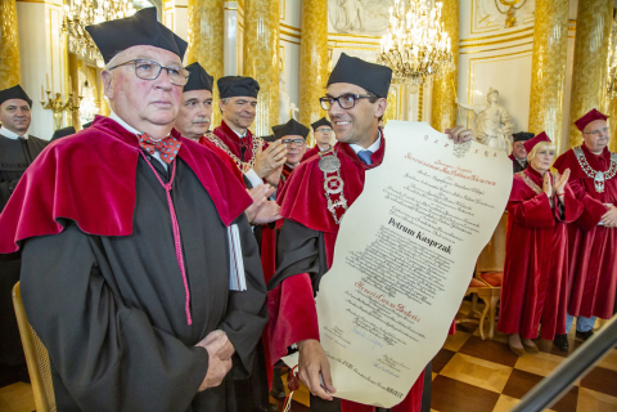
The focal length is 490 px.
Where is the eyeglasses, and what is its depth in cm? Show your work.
Position in the image: (156, 71)
Opposite edges: (111, 67), (188, 77)
Apparent span = sqrt((188 - 111)**2 + (77 - 67)**2) = 78 px
True span ~ 14.7 cm
Distance = focal length * true span / apparent span = 490 * 14.7 / 78 = 92.3 cm
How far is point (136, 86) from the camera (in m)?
0.920
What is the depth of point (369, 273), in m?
0.866
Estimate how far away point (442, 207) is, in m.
0.802
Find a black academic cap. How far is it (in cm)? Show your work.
Position in the image: (135, 35)
Opposite edges: (86, 30), (185, 41)
Apparent span = sqrt((185 - 86)**2 + (41 - 30)**2) = 100 px
True span ~ 18.7 cm
Distance = focal length * true span / apparent span = 490 * 18.7 / 100 = 91.6 cm
